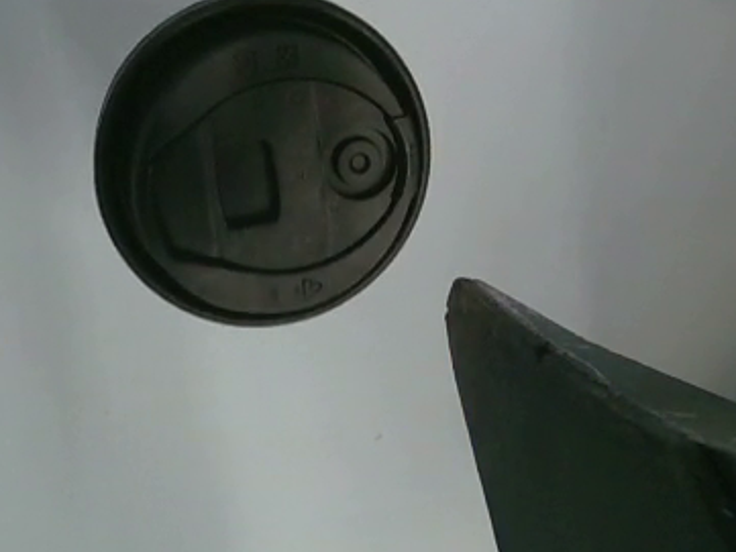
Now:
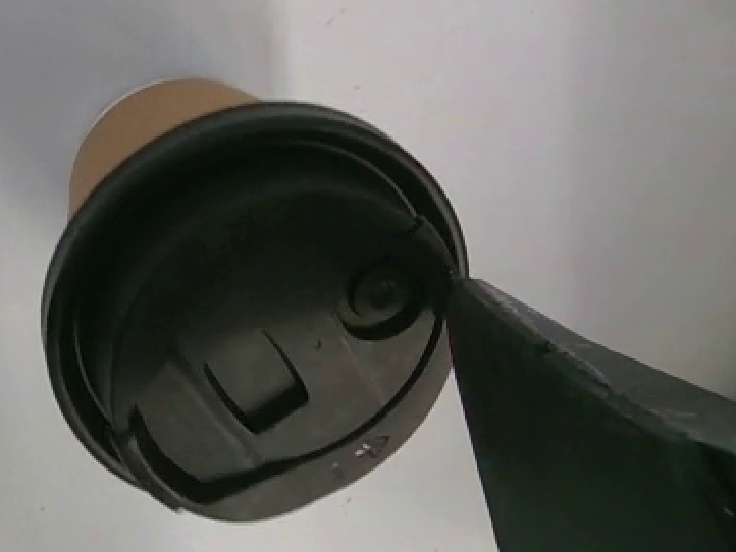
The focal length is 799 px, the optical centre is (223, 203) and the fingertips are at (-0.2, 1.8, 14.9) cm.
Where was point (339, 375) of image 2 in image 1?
[307, 208]
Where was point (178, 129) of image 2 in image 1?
[201, 9]
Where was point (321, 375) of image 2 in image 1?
[294, 201]
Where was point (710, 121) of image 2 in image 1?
[705, 100]
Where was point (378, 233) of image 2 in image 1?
[362, 113]
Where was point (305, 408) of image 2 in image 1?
[272, 226]
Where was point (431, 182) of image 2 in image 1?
[414, 87]
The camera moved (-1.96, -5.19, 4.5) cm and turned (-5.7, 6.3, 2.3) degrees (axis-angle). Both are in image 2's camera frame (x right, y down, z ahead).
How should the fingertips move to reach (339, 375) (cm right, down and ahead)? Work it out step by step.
Same point in image 1: (307, 208)
Lens distortion: small
Without the rotation = (307, 208) rotated by (5.7, -6.3, -2.3) degrees = (218, 127)
Disparity in y = 127 − 375 = -248 px
Pixels from centre = 127 − 203 = -76 px
Depth = (focal length × move down − pixels from centre × move ahead) / disparity = (799 × (-5.19) − (-76) × 4.5) / (-248) = (-4146.81 − (-342)) / (-248) = -3804.81 / (-248) = 15.3 cm
Right of the camera = (x − centre x) × depth / focal length = (339 − 223) × 15.3 / 799 = 2.2 cm
Down from the camera = (y − centre y) × depth / focal length = (375 − 203) × 15.3 / 799 = 3.3 cm
From the fingertips = (right, down, depth) − fingertips = (2.2, 3.3, 15.3) − (-0.2, 1.8, 14.9) = (2.4, 1.5, 0.4) cm
Between the fingers? maybe
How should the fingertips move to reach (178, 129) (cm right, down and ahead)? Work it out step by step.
Same point in image 1: (201, 9)
Lens distortion: small
Without the rotation = (201, 9) rotated by (5.7, -6.3, -2.3) degrees = (101, -77)
Disparity in y = -77 − 129 = -206 px
Pixels from centre = -77 − 203 = -280 px
Depth = (focal length × move down − pixels from centre × move ahead) / disparity = (799 × (-5.19) − (-280) × 4.5) / (-206) = (-4146.81 − (-1260)) / (-206) = -2886.81 / (-206) = 14.0 cm
Right of the camera = (x − centre x) × depth / focal length = (178 − 223) × 14.0 / 799 = -0.8 cm
Down from the camera = (y − centre y) × depth / focal length = (129 − 203) × 14.0 / 799 = -1.3 cm
From the fingertips = (right, down, depth) − fingertips = (-0.8, -1.3, 14.0) − (-0.2, 1.8, 14.9) = (-0.6, -3.1, -0.9) cm
Between the fingers? no
